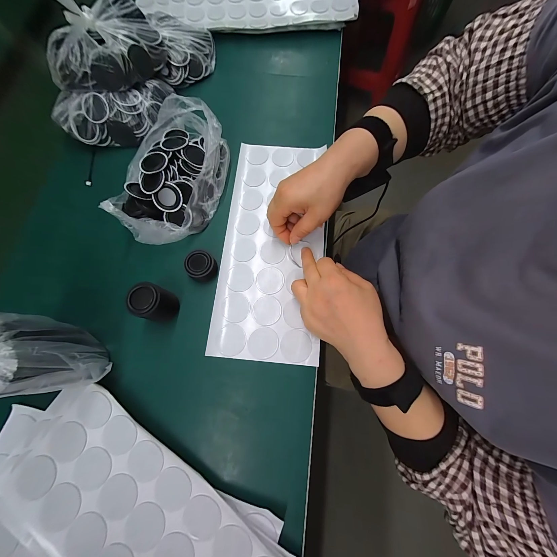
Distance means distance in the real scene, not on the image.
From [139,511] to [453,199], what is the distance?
448 millimetres

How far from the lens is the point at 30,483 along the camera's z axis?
0.819ft

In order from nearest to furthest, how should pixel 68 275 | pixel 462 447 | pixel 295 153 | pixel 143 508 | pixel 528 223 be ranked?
pixel 528 223 → pixel 462 447 → pixel 143 508 → pixel 68 275 → pixel 295 153

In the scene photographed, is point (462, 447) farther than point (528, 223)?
Yes

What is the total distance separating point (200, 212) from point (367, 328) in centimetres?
27.1

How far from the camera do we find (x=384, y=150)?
26.5 centimetres

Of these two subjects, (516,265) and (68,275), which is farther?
(68,275)

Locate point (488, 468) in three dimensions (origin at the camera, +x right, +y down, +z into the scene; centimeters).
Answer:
(17.6, 15.9, 19.6)

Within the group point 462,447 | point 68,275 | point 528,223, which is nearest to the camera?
point 528,223

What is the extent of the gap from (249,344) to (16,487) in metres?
0.281

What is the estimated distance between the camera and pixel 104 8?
1.080 ft

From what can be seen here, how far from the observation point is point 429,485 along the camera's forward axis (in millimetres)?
221

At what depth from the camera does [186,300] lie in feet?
1.033

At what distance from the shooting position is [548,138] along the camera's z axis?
0.164 meters

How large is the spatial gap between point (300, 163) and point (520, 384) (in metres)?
0.360

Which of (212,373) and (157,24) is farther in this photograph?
(157,24)

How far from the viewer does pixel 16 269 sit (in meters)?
0.296

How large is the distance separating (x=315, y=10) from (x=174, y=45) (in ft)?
0.934

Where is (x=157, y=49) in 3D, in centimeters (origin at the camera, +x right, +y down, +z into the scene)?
(-18.9, -35.8, 36.6)

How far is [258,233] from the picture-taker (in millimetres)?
339

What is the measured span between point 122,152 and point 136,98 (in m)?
0.082

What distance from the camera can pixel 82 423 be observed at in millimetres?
267

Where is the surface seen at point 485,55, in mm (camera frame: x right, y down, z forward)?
(195, -209, 219)
